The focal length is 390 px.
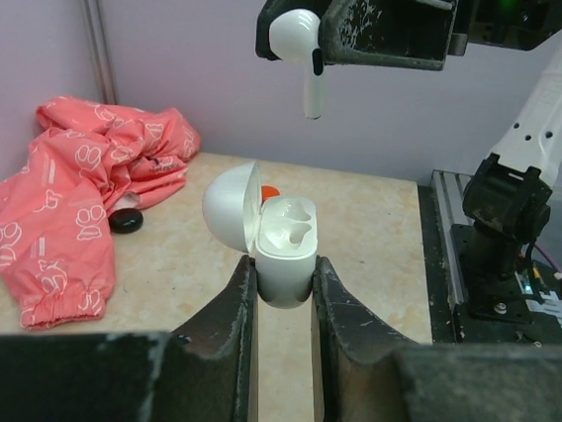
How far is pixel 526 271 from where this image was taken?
1.637 feet

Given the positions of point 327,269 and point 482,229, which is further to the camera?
point 482,229

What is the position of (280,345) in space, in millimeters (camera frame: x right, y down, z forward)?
(-1, 141, 404)

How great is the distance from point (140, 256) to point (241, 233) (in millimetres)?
441

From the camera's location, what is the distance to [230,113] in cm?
82.7

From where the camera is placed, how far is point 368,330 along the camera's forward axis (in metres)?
0.082

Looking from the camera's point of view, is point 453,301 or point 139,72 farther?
point 139,72

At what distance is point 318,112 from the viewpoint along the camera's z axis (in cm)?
12.5

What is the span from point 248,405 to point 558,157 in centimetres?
45.7

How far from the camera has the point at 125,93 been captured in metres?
0.871

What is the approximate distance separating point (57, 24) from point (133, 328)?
625 millimetres

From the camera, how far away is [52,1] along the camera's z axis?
27.84 inches

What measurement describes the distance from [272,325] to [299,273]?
0.325 metres

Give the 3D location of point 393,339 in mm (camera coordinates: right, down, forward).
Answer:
(23, 26, 77)

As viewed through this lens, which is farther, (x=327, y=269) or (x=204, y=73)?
(x=204, y=73)

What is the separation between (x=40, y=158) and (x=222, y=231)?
585 mm

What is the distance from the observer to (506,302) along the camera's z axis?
1.482 feet

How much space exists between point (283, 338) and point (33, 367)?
1.312 ft

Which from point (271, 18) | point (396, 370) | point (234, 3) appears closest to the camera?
point (396, 370)

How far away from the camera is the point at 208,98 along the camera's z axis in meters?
0.824

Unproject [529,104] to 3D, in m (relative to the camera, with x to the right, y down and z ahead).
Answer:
(0.275, -0.117, 0.421)

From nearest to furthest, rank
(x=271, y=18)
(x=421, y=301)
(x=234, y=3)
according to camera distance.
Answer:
(x=271, y=18), (x=421, y=301), (x=234, y=3)

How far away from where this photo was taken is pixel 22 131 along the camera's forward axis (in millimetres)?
694
